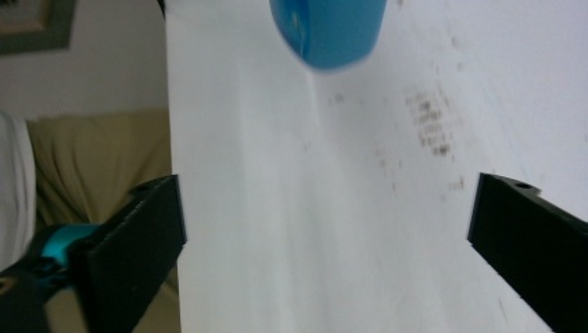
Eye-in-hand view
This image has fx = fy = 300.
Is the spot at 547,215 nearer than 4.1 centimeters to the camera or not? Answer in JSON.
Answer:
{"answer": false}
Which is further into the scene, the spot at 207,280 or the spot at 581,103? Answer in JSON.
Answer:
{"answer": "spot at 581,103"}
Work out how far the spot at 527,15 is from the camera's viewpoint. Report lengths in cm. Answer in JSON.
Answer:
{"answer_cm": 31.6}
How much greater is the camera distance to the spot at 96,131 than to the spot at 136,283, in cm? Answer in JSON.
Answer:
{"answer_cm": 34.3}
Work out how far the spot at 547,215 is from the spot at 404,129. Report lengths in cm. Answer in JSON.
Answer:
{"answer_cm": 21.4}
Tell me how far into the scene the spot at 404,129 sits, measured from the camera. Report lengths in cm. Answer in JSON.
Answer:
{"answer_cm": 27.5}
